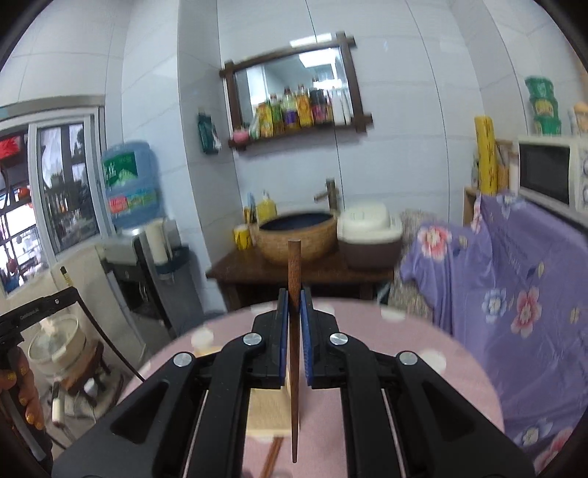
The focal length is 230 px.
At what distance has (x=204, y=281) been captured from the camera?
107.0 cm

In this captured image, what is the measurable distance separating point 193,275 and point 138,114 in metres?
0.923

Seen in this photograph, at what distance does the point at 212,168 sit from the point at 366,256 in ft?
2.732

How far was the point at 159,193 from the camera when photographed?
3.143 ft

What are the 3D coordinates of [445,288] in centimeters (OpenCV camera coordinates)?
(50.6, 16.7, 61.5)

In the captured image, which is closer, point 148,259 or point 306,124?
point 148,259

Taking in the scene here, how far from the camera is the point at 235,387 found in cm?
5.2

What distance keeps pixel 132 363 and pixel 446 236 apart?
1608 millimetres

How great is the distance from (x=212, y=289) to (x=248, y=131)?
84.1cm

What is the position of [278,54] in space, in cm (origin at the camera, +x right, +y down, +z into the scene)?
(-8.2, -97.0, 90.0)

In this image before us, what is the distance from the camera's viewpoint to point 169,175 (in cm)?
91.2

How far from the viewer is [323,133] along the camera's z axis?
1054mm

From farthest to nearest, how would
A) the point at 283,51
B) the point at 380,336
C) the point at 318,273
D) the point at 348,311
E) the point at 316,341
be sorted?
the point at 283,51 > the point at 318,273 > the point at 348,311 > the point at 380,336 > the point at 316,341

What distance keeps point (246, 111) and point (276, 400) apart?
130.3 centimetres

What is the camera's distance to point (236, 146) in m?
1.137

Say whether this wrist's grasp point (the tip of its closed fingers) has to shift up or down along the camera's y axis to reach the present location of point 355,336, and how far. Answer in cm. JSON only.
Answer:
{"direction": "down", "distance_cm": 19.1}

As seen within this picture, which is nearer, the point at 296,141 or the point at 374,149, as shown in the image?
the point at 374,149

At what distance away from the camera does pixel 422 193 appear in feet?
3.352

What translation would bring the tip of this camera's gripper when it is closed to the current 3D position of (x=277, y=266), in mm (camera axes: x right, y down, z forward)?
(-67, 80, 781)

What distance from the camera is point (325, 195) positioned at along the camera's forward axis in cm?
105.6

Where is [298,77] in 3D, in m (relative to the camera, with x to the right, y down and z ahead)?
(0.029, -0.847, 0.978)

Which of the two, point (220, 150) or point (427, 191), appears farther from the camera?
point (220, 150)

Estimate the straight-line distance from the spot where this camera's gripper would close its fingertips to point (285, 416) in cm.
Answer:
25.3

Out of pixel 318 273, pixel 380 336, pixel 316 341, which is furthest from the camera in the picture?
pixel 318 273

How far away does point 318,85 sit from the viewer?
90.2 centimetres

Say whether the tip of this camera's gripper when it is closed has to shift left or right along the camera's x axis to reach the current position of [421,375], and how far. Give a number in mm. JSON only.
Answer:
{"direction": "right", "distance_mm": 39}

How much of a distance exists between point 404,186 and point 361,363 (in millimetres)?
1158
